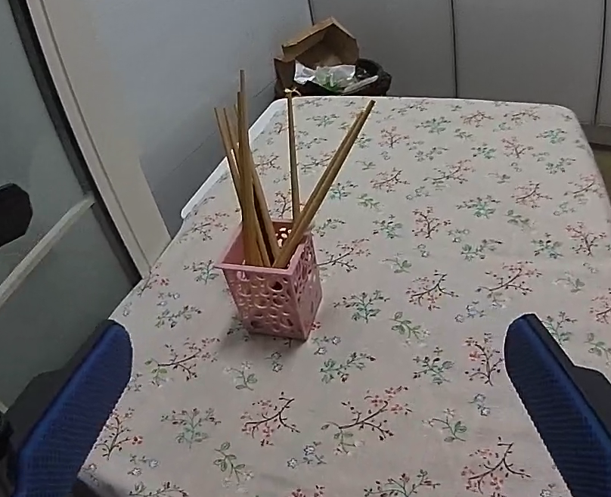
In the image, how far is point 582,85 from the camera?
3.322 ft

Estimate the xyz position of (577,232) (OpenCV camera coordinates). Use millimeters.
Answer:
(333, -12, 504)

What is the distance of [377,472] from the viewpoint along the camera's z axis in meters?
0.352

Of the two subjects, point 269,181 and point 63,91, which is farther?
point 269,181

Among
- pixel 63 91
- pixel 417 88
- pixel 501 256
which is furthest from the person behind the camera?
pixel 417 88

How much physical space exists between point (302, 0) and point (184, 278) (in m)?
0.923

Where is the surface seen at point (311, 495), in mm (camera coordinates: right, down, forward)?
(4, 204, 346)

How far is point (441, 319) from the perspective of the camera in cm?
46.2

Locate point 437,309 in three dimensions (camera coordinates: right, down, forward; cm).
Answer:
(13.7, 6.5, 47.3)

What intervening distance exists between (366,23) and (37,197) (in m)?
1.007

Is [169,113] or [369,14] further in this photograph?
[369,14]

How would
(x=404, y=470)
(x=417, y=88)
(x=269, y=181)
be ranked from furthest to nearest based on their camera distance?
(x=417, y=88) → (x=269, y=181) → (x=404, y=470)

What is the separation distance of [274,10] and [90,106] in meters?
0.717

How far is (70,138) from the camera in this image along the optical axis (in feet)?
1.513

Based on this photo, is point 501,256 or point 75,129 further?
point 501,256

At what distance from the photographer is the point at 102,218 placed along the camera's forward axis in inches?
21.10

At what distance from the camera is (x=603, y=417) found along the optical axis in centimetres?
7.5

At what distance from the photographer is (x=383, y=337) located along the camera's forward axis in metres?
0.459

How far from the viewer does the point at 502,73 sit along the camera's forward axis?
1.091 meters

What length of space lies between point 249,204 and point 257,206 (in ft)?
0.041

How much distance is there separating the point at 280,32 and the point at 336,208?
26.32 inches

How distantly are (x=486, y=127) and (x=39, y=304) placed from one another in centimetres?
69.8

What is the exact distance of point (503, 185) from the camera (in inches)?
23.68
